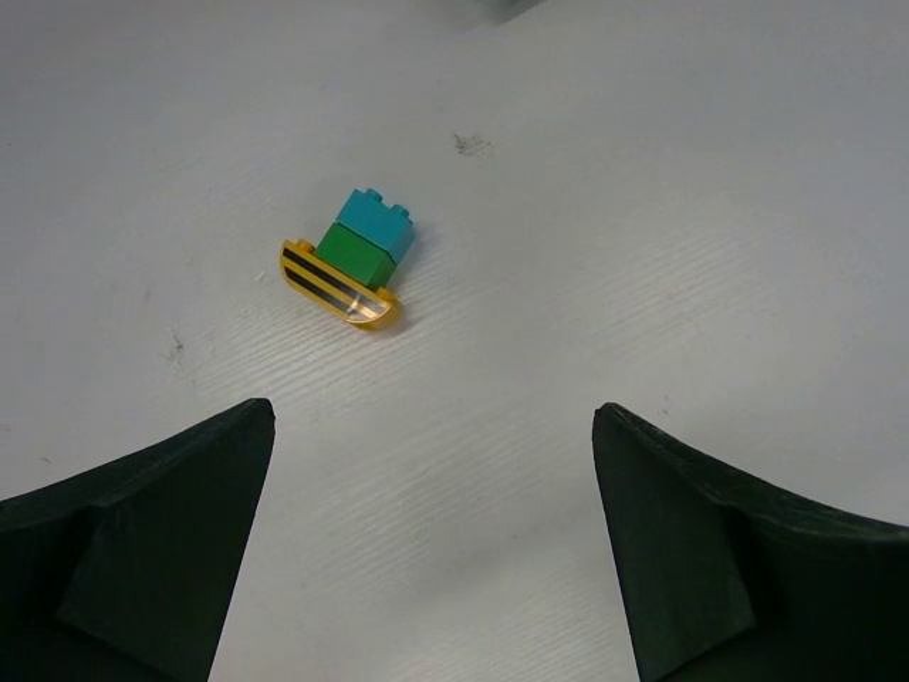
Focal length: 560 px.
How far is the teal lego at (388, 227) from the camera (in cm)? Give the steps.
True span ~ 3.8 cm
Opposite edges: (348, 199), (411, 243)
Span in the image = sqrt((411 - 348)**2 + (243 - 199)**2) = 77 px
Depth = focal length * true span / span in the image = 560 * 3.8 / 77 = 27.6 cm
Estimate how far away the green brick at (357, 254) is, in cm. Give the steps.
True span ~ 1.9 cm
Opposite edges: (346, 273), (366, 240)
Span in the image = sqrt((366 - 346)**2 + (273 - 240)**2) = 39 px
Depth = focal length * true span / span in the image = 560 * 1.9 / 39 = 27.3 cm
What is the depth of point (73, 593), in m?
0.072
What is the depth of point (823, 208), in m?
0.290
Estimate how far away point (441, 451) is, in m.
0.291
